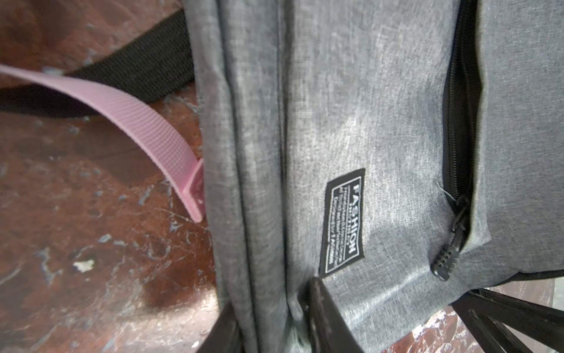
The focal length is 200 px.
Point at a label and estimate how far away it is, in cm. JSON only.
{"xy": [341, 246], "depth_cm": 11.1}
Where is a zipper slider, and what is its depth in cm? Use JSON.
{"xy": [445, 260], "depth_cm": 13.7}
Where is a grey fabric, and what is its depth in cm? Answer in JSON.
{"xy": [320, 78], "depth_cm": 7.7}
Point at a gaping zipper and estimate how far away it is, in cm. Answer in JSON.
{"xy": [463, 87], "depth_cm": 13.4}
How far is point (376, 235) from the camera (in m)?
0.120
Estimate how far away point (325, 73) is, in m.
0.077
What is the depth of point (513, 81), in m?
0.143
